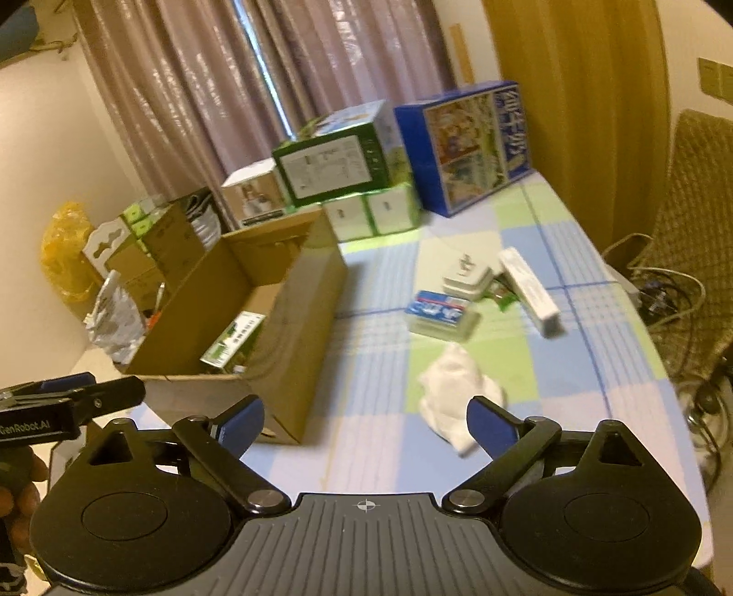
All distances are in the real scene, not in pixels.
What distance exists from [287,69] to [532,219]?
1.345 meters

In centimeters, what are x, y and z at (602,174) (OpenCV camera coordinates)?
(63.0, -38.1, 69.7)

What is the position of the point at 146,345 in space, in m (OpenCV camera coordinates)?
(-0.300, 0.039, 0.400)

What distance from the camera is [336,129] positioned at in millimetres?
549

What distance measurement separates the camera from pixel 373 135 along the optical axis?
20.93 inches

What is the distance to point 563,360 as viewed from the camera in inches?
13.71

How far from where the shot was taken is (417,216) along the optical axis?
0.639 m

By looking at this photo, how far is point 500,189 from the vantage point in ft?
2.193

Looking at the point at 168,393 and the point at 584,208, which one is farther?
the point at 584,208

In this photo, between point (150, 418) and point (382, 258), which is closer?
point (150, 418)

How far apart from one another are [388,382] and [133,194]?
216.9 centimetres

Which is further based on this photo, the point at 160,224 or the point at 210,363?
the point at 160,224

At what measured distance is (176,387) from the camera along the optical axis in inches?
12.83

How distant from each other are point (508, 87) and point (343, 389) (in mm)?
664

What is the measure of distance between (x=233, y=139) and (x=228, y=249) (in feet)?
4.203

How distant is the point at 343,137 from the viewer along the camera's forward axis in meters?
0.540

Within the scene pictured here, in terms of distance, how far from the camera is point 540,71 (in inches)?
21.94

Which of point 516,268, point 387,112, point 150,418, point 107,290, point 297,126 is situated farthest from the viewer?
point 297,126

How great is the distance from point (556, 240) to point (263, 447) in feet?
1.775

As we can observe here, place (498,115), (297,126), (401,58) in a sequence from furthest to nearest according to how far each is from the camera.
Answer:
(297,126) → (401,58) → (498,115)

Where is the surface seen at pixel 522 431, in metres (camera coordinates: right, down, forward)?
(0.045, 0.033, 0.088)

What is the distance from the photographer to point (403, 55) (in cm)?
120.5

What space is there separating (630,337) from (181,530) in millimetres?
458
